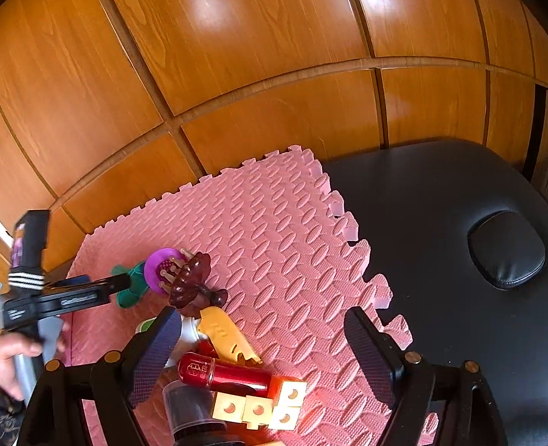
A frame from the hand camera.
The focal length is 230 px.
Let me know the depth of pixel (202, 403). -> ~125 millimetres
Report the depth value at pixel (393, 114). -> ~400 millimetres
What's the front-to-back distance from pixel (328, 417) to pixel (120, 98), relative to the camera? -> ~187 millimetres
